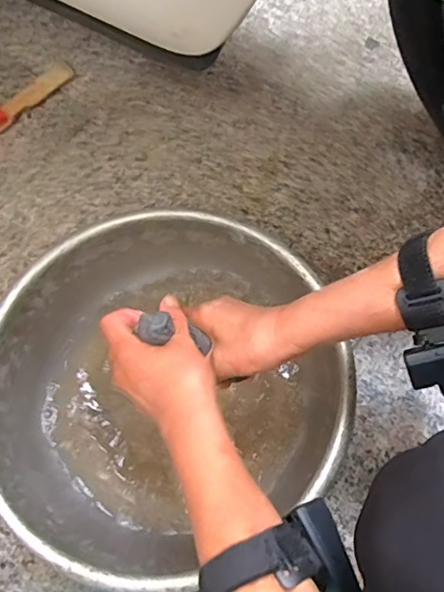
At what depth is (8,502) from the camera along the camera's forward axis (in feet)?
1.520

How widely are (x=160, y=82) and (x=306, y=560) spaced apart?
0.680 m

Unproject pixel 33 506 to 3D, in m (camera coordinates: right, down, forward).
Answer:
(-0.182, 0.205, 0.486)

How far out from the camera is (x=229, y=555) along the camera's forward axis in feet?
0.943

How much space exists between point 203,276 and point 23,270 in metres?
0.252

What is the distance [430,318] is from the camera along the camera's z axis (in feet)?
1.075

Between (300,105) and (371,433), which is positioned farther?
(300,105)

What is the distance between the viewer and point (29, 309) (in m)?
0.547

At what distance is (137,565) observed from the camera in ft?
1.481

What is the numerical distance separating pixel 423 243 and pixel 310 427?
0.911 feet

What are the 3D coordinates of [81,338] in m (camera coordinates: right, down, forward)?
(-0.168, 0.052, 0.613)

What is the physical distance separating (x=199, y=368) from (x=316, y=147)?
45.1cm

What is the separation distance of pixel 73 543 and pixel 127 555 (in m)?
0.052

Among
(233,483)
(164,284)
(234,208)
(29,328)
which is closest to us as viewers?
(233,483)

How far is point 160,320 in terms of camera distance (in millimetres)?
384

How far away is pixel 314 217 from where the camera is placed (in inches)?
26.46

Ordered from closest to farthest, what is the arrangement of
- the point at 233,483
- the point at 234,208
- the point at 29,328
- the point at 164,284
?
the point at 233,483, the point at 29,328, the point at 164,284, the point at 234,208

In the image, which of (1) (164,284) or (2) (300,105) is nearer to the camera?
(1) (164,284)

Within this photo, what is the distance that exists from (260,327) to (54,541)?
279mm

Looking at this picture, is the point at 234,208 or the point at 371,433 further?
the point at 234,208

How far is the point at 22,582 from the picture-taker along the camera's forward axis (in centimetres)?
55.0

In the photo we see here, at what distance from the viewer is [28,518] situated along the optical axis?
462 millimetres

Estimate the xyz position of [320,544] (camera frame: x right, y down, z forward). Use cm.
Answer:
(6.7, 17.0, 32.9)
